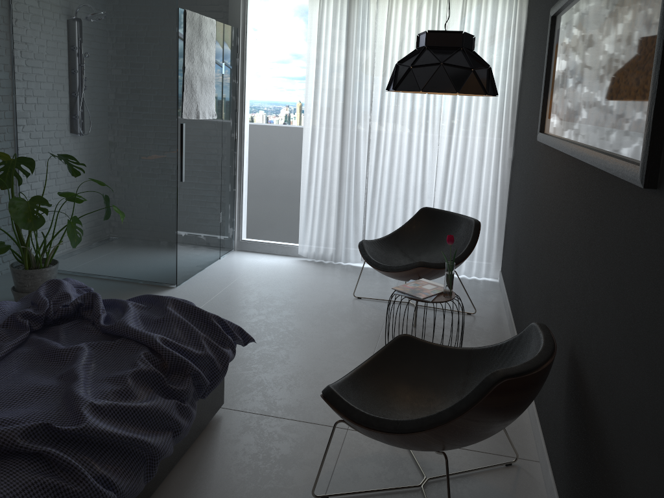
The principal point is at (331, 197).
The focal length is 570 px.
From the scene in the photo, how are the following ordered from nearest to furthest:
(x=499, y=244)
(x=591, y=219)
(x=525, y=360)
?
(x=591, y=219), (x=525, y=360), (x=499, y=244)

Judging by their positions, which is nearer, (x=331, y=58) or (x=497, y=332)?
(x=497, y=332)

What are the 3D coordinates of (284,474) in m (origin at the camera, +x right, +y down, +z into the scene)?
(-0.19, 1.12, 2.32)

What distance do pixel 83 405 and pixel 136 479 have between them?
28cm

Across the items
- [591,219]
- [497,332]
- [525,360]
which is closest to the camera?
[591,219]

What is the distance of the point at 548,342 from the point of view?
6.79 ft

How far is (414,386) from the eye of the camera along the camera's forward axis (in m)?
2.46

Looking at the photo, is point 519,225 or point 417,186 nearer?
point 519,225

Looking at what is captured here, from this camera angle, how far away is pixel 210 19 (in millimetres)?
4630

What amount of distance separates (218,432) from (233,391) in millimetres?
368

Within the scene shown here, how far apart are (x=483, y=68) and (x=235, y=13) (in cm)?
301

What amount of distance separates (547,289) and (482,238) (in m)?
2.31

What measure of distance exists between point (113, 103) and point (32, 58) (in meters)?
0.76

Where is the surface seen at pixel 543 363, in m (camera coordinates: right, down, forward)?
(0.70, 0.55, 1.91)

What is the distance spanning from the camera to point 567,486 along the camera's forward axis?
2015mm

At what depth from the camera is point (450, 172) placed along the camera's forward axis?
5.03m

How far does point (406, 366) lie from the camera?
2540mm

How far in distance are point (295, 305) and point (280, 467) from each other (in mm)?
1870

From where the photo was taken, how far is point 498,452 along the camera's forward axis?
2.54m

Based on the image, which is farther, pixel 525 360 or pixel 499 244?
pixel 499 244

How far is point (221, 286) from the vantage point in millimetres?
4551

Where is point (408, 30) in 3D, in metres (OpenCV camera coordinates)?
(0.65, -1.42, 4.88)

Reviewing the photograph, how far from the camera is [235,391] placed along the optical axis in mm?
2955
